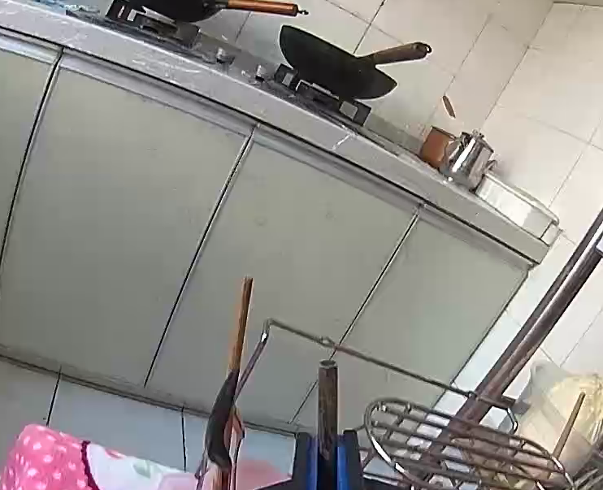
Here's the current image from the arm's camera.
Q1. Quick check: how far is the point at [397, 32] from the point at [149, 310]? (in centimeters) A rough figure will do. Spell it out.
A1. One hundred nine centimetres

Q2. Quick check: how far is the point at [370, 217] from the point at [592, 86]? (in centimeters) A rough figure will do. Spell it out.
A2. Eighty centimetres

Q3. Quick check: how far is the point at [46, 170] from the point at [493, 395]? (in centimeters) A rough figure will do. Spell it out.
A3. Eighty-eight centimetres

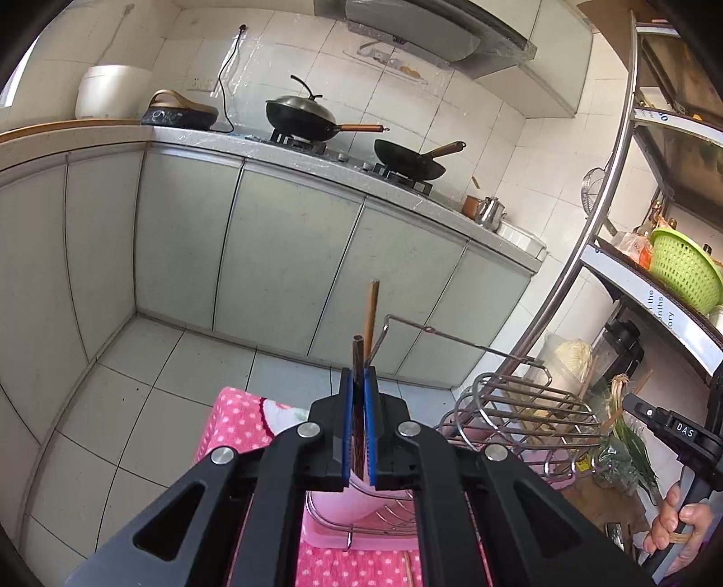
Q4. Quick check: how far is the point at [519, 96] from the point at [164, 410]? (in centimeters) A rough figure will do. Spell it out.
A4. Two hundred three centimetres

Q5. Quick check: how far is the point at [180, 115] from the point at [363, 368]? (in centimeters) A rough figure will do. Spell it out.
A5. One hundred centimetres

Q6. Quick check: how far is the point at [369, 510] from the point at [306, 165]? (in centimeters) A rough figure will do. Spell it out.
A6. Eighty-one centimetres

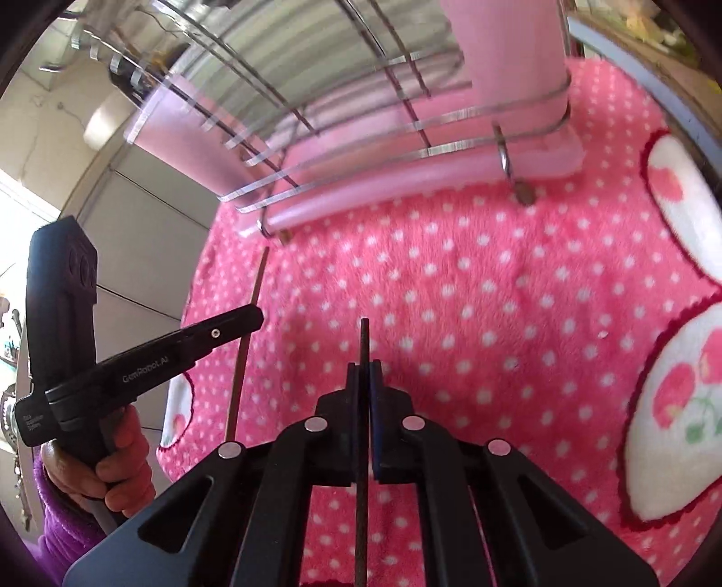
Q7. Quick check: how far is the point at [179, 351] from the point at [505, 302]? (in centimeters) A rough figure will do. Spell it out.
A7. Sixteen centimetres

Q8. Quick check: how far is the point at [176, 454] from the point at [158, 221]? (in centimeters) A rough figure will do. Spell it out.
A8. Eighty-one centimetres

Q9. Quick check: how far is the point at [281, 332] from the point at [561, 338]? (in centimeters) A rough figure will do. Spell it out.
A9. Eighteen centimetres

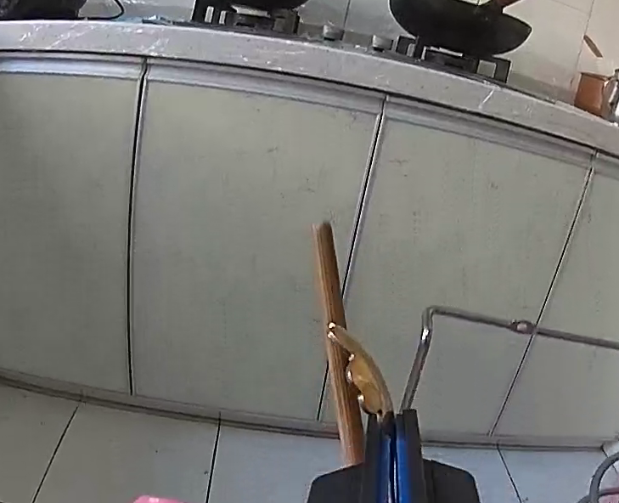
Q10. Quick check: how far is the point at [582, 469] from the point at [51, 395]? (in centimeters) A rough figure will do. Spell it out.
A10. One hundred twenty-nine centimetres

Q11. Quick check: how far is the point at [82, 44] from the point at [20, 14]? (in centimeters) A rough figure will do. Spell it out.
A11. Eighteen centimetres

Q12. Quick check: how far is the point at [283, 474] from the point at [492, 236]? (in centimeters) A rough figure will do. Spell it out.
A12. Sixty-two centimetres

